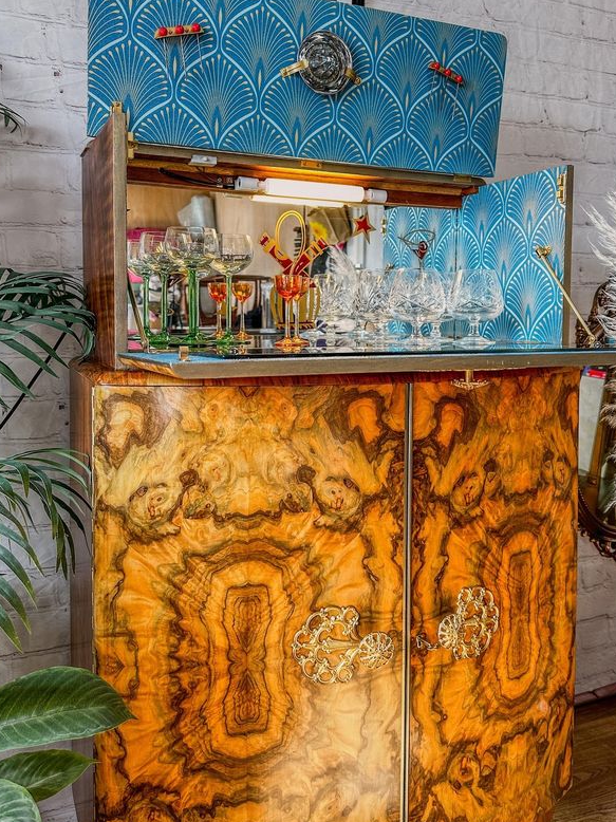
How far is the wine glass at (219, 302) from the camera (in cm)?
168.9
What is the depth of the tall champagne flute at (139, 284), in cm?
166.6
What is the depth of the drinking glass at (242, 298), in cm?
168.9
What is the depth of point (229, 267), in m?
1.624
